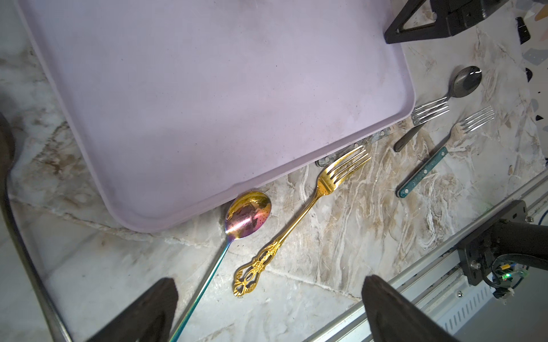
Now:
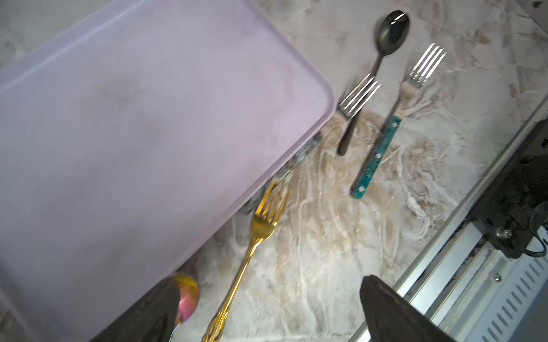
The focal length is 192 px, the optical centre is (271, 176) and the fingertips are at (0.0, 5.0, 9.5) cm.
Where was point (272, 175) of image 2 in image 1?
[350, 144]
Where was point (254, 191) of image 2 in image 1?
[333, 151]
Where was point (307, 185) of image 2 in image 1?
[369, 169]
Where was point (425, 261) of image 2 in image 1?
[420, 266]
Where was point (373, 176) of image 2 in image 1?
[416, 185]
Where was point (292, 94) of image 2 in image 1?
[381, 82]
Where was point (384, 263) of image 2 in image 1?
[398, 254]
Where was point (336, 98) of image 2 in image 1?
[414, 103]
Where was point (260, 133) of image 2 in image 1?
[348, 102]
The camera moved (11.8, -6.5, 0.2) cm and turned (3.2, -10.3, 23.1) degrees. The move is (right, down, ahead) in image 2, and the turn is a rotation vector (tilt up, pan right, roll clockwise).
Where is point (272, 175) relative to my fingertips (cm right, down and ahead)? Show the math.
In image 1: (350, 144)
Lens distortion: small
With the camera's turn undone = (350, 144) rotated by (-3.2, 10.3, -23.1) degrees = (373, 115)
Disparity in x = 373 - 272 = 101 px
Pixels from centre = 373 - 271 = 102 px
Depth = (focal length · move right - pixels from centre · move ahead) / disparity = (192 · 11.8 - 102 · 0.2) / 101 = (2265.6 - 20.4) / 101 = 2245.2 / 101 = 22.2 cm
Right of the camera = (x - centre x) · depth / focal length = (272 - 271) · 22.2 / 192 = 0.1 cm
Down from the camera = (y - centre y) · depth / focal length = (175 - 176) · 22.2 / 192 = -0.1 cm
Offset = (right, down, depth) - fingertips = (0.1, -0.1, 22.2) - (0.0, 5.0, 9.5) = (0.1, -5.1, 12.7) cm
Would the fingertips close on that exact spot? no
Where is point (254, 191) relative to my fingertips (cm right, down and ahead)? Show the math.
In image 1: (333, 151)
Lens distortion: small
With the camera's turn undone = (333, 151) rotated by (-3.2, 10.3, -23.1) degrees = (358, 129)
Disparity in x = 358 - 254 = 104 px
Pixels from centre = 358 - 271 = 87 px
Depth = (focal length · move right - pixels from centre · move ahead) / disparity = (192 · 11.8 - 87 · 0.2) / 104 = (2265.6 - 17.4) / 104 = 2248.2 / 104 = 21.6 cm
Right of the camera = (x - centre x) · depth / focal length = (254 - 271) · 21.6 / 192 = -1.9 cm
Down from the camera = (y - centre y) · depth / focal length = (191 - 176) · 21.6 / 192 = 1.7 cm
Offset = (right, down, depth) - fingertips = (-1.9, 1.7, 21.6) - (0.0, 5.0, 9.5) = (-1.9, -3.3, 12.1) cm
Would the fingertips close on that exact spot? no
